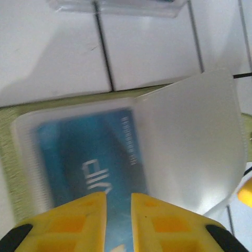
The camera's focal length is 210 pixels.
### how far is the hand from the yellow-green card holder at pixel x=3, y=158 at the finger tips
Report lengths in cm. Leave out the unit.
5.5

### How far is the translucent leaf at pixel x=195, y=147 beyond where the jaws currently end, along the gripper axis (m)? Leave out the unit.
0.056

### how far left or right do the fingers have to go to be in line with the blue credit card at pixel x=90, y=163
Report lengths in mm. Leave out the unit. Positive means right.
-14

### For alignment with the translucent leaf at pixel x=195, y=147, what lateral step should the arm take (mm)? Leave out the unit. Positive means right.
55

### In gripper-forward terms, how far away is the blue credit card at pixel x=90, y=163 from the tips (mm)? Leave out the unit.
16

